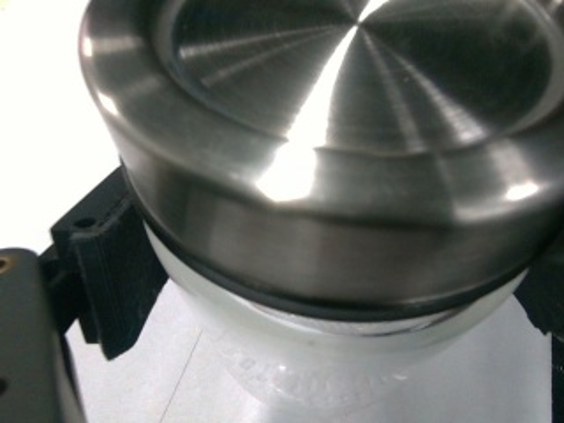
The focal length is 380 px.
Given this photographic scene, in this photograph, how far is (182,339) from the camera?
0.22 metres

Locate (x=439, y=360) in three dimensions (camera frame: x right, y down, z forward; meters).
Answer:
(0.092, 0.087, 0.218)

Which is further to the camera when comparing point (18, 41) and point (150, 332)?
point (18, 41)

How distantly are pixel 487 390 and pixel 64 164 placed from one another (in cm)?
31.3

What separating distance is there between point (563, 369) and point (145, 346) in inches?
9.94

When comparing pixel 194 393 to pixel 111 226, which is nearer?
pixel 111 226

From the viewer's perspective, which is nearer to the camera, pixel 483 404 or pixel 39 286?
pixel 39 286

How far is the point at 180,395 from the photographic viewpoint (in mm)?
209

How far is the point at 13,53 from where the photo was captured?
0.34 m

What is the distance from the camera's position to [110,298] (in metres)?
0.08

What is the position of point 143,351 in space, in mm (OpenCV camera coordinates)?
(-78, 79, 220)

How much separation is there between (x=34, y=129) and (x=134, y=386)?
20.8 cm

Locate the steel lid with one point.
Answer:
[371, 140]

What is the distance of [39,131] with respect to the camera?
0.30 meters

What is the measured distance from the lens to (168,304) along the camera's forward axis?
0.23 metres

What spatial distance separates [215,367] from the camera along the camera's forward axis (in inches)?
8.50

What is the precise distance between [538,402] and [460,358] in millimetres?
46

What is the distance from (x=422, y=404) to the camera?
0.21 meters
